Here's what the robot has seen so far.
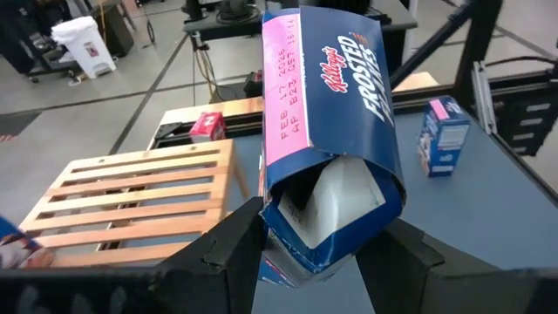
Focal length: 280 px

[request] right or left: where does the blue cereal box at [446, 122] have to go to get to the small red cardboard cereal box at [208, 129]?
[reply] Left.
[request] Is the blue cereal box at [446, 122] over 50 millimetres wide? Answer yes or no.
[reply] Yes.
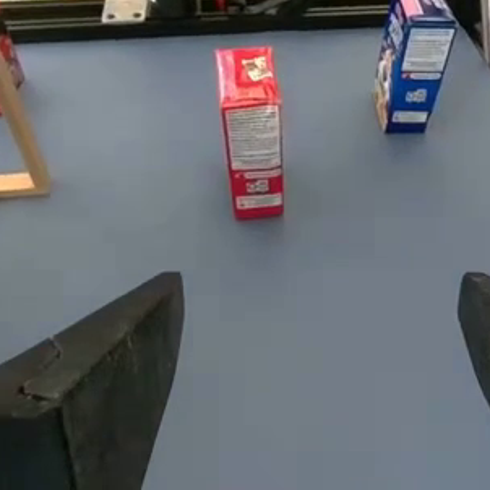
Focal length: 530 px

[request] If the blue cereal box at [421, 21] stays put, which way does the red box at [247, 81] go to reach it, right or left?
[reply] Right.
